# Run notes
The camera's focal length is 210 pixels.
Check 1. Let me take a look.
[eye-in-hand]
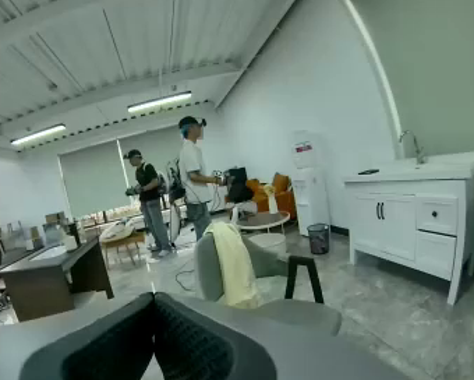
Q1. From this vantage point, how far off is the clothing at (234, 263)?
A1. 3.0 ft.

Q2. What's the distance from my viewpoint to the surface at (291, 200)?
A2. 10.5 ft.

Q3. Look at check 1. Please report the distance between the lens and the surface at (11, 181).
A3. 10.3 ft.

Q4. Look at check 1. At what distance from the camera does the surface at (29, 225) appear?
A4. 11.0 ft.

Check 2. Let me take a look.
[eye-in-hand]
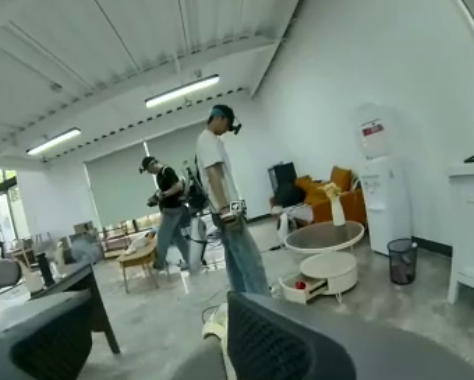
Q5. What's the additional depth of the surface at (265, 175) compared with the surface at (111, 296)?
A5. 8.3 ft.

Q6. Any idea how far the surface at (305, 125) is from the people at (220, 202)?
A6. 7.8 ft.

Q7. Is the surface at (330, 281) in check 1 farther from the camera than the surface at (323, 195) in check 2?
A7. Nope.

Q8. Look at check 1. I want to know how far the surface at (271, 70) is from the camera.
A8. 10.1 ft.

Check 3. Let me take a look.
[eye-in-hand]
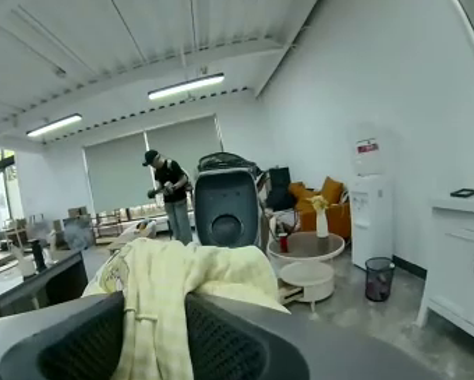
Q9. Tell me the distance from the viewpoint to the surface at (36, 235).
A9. 11.7 ft.

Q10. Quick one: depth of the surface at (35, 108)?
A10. 7.2 ft.

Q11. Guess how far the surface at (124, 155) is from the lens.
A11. 13.4 ft.

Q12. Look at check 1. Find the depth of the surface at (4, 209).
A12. 10.0 ft.

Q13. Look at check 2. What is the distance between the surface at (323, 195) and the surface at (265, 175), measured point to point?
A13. 6.0 ft.

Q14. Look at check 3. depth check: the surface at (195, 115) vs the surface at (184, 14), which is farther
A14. The surface at (195, 115).

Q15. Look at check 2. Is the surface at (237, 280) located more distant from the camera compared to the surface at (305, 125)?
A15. Nope.

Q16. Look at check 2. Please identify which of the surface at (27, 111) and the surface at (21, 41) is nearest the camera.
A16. The surface at (21, 41).

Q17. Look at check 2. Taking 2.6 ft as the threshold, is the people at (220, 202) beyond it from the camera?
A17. Yep.

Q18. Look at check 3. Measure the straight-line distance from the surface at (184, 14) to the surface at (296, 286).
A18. 9.0 ft.

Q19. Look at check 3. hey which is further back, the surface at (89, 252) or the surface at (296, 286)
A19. The surface at (89, 252).

